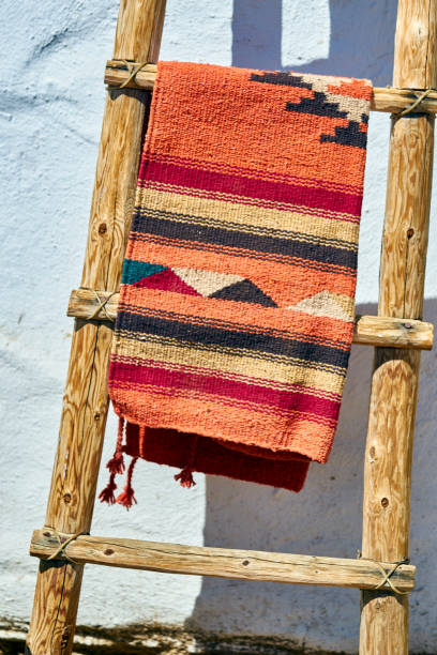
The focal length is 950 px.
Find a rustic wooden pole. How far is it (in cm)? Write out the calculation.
Position in the image: (223, 563)
Edges: (30, 547), (412, 579)
Apparent span = √((412 − 30)² + (579 − 547)²) = 383 px
Real span ≈ 59.6 cm
Depth = focal length × real span ÷ apparent span = 950 × 59.6 ÷ 383 = 147.8 cm
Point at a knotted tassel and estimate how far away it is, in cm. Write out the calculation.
Position in the image: (189, 466)
Edges: (184, 486), (196, 435)
Apparent span = √((196 − 184)² + (486 − 435)²) = 52 px
Real span ≈ 8.5 cm
Depth = focal length × real span ÷ apparent span = 950 × 8.5 ÷ 52 = 155.3 cm
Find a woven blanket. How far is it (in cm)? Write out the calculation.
Position in the image: (239, 274)
Edges: (213, 470), (268, 75)
Apparent span = √((268 − 213)² + (470 − 75)²) = 399 px
Real span ≈ 62.6 cm
Depth = focal length × real span ÷ apparent span = 950 × 62.6 ÷ 399 = 149.0 cm
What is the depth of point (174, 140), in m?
1.50
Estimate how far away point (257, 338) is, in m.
1.48
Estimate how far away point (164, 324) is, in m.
1.48
